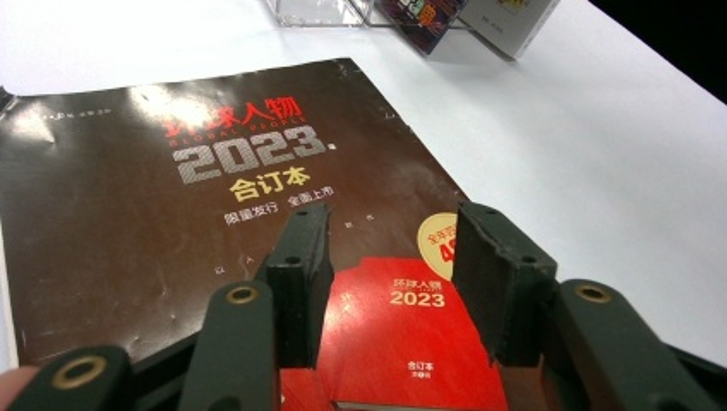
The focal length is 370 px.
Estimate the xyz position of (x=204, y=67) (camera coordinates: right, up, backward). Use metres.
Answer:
(-0.102, 0.089, -0.237)

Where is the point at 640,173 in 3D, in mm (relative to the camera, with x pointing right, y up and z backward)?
(218, 25, -291)

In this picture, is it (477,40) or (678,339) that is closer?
(678,339)

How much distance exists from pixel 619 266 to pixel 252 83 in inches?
9.95

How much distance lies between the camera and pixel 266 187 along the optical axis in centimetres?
19.0

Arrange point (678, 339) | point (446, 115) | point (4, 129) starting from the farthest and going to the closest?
point (446, 115) → point (678, 339) → point (4, 129)

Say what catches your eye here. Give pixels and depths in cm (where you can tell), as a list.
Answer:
- dark book (213, 197): 17.8 cm
- rack (321, 9)

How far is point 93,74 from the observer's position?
209 mm

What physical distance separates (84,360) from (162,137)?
162 millimetres

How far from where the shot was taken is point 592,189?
0.861 ft

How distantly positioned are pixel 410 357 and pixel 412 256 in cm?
5.0

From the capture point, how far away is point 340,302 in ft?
0.533

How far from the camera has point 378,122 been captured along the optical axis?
24.3 centimetres

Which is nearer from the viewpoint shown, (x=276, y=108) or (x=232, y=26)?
(x=276, y=108)

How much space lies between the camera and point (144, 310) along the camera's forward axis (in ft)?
0.461

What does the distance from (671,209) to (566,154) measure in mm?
84

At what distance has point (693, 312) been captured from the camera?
21.4 centimetres

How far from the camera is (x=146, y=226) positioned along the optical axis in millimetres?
161
